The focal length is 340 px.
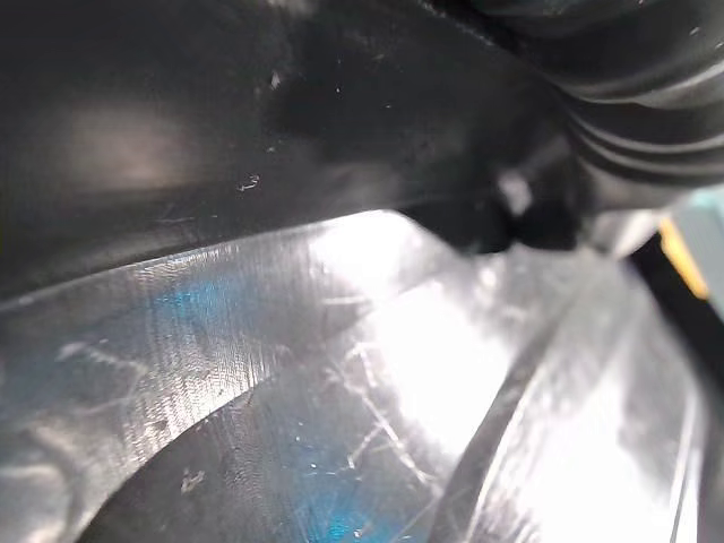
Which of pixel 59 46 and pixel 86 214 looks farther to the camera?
pixel 86 214

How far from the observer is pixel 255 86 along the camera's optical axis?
62mm

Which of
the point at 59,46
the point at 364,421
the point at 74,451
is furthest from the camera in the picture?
the point at 364,421

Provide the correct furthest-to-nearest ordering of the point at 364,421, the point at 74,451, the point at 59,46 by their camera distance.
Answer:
the point at 364,421 → the point at 74,451 → the point at 59,46

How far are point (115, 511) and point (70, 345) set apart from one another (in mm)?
36

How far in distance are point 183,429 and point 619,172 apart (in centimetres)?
11.2

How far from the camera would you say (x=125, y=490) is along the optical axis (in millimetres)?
70

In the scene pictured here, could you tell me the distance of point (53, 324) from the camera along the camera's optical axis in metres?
0.076

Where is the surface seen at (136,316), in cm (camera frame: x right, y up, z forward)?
(-5.8, -0.8, 8.4)

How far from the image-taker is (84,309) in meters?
0.080

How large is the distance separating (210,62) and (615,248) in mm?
114

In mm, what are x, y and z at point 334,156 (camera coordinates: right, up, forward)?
(-10, 31, 86)

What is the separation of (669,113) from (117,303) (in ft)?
0.384

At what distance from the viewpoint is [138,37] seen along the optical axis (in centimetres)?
4.9

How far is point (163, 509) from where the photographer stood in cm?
7.0

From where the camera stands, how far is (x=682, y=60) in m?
0.043

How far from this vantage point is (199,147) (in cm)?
6.9

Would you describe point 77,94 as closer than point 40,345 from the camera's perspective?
Yes

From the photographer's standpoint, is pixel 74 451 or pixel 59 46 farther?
pixel 74 451

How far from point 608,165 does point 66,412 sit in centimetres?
12.5

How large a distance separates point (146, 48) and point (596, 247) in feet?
0.396

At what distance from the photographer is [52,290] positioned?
0.077m

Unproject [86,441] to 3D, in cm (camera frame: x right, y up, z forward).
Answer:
(-6.0, -3.3, 7.1)
